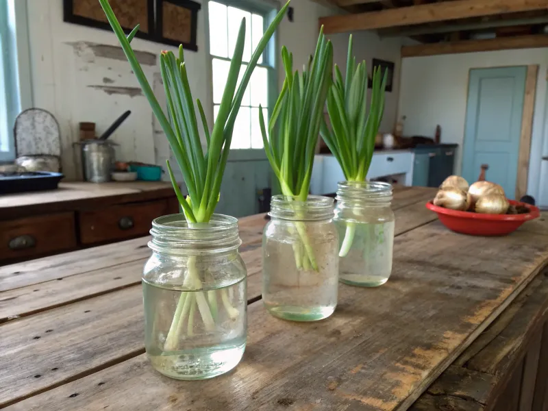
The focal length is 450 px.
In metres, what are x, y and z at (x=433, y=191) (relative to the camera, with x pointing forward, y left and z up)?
(2.18, -0.77, 0.07)

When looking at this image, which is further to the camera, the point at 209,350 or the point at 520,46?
the point at 520,46

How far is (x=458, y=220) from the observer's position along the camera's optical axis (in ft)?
4.18

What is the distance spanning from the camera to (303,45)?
13.7 ft

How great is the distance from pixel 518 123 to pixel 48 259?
19.2ft

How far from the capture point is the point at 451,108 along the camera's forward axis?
5.98 meters

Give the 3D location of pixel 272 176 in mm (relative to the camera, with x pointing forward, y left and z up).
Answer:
(4098, 16, 264)

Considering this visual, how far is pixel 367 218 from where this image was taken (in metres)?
0.83

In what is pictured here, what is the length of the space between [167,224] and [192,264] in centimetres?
8

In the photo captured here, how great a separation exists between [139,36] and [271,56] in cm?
141

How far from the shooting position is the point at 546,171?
5.45m

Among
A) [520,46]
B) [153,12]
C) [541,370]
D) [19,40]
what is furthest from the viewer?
[520,46]

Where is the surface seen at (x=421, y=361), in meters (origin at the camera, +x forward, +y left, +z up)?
(0.56, -0.18, -0.19)

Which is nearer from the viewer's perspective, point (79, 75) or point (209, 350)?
point (209, 350)

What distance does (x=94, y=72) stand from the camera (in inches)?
104

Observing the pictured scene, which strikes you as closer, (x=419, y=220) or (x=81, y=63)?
(x=419, y=220)

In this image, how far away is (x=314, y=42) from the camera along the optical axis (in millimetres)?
4332

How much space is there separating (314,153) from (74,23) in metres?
2.33

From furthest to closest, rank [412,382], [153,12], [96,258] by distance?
[153,12] > [96,258] > [412,382]

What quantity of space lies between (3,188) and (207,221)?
5.56 feet

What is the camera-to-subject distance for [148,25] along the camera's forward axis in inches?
114

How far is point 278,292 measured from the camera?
69cm

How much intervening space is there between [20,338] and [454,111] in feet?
20.2
